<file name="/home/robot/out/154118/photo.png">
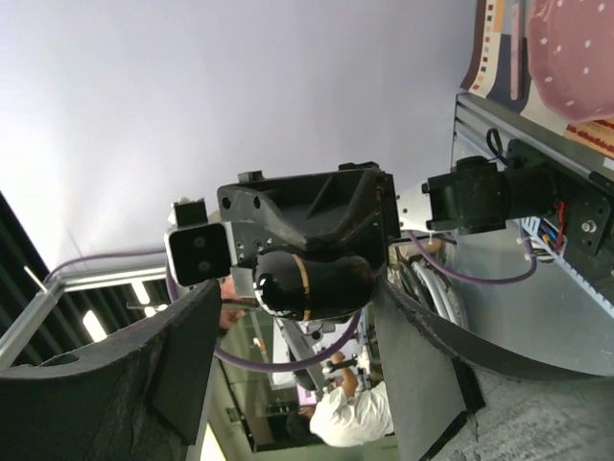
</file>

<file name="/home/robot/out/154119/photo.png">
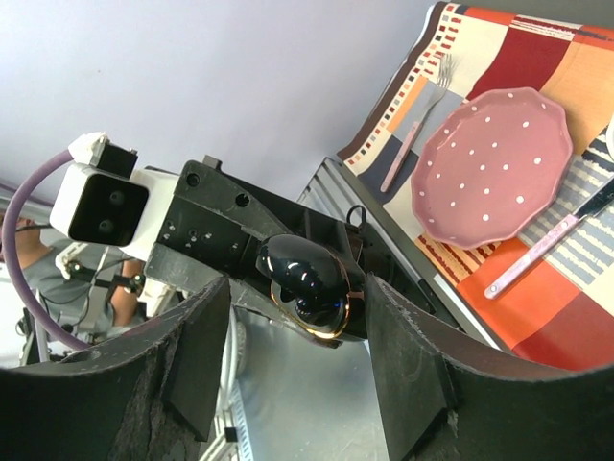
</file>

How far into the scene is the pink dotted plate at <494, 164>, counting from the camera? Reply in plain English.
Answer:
The z-distance from the camera to the pink dotted plate at <494, 164> is 43.7 cm.
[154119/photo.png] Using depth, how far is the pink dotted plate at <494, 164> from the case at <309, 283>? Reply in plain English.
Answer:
Measured point to point, the pink dotted plate at <494, 164> and the case at <309, 283> are 37.9 cm apart.
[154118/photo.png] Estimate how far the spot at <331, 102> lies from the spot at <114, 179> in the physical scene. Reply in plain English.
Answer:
The real-world distance between the spot at <114, 179> and the spot at <331, 102> is approximately 45.6 cm.
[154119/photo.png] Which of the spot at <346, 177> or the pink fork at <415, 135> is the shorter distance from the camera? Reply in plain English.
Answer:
The nearer to the camera, of the spot at <346, 177> and the pink fork at <415, 135>, is the pink fork at <415, 135>.
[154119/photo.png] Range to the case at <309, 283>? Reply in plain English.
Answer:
By my estimate, the case at <309, 283> is 14.5 cm from the camera.
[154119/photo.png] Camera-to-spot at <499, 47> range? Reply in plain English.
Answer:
Measured from the camera, the spot at <499, 47> is 47.9 cm away.
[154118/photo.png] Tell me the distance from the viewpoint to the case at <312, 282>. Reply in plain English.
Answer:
The case at <312, 282> is at a depth of 13.3 cm.
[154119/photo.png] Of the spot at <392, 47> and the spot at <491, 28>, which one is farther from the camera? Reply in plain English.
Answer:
As for the spot at <491, 28> and the spot at <392, 47>, the farther away is the spot at <392, 47>.
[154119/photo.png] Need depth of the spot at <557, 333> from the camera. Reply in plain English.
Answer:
The spot at <557, 333> is at a depth of 34.4 cm.
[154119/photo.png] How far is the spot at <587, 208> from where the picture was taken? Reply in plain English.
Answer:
Measured from the camera, the spot at <587, 208> is 35.1 cm away.
